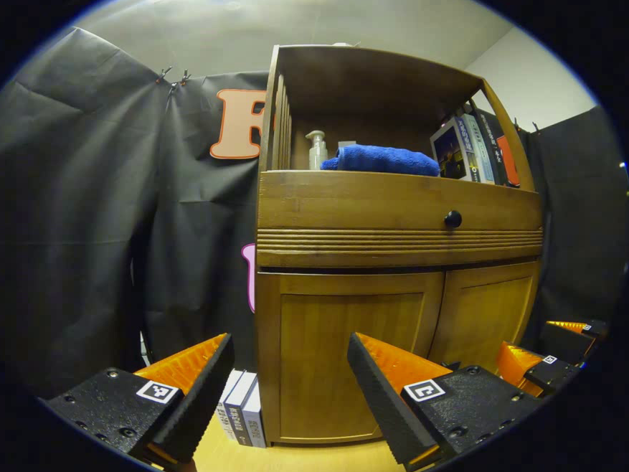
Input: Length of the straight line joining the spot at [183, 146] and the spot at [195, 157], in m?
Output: Roughly 0.074 meters.
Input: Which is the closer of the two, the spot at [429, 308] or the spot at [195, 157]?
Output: The spot at [429, 308].
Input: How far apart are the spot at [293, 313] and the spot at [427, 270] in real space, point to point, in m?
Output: Roughly 0.203 meters.
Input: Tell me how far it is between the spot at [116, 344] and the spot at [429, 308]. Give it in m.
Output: Roughly 0.706 meters.
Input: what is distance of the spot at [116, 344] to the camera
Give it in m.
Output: Roughly 0.357 meters.
